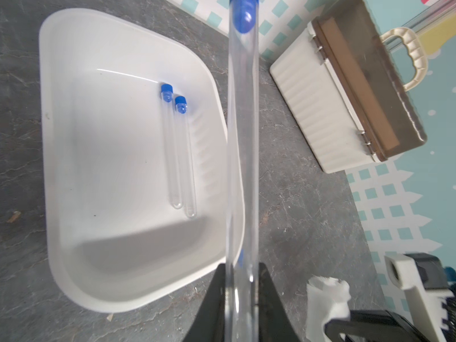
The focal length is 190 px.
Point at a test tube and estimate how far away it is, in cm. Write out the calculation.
Location: (180, 105)
Opposite edges: (180, 96), (189, 217)
Span in the image = √((189 - 180)² + (217 - 96)²) = 121 px
Physical span ≈ 16.0 cm
Distance = focal length × physical span / span in the image = 190 × 16.0 / 121 = 25.1 cm
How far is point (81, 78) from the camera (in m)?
0.20
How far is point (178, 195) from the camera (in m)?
0.24
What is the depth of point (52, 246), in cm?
11.4
